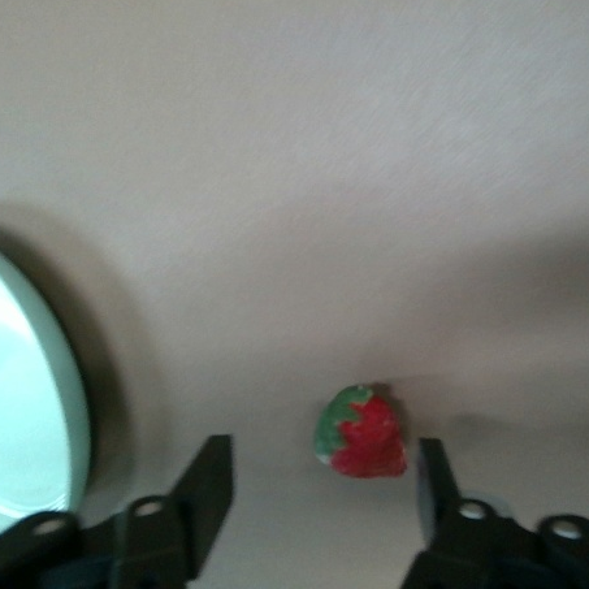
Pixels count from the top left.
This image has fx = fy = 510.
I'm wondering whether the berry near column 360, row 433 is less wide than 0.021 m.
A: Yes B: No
B
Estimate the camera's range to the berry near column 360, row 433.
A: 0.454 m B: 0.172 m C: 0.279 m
B
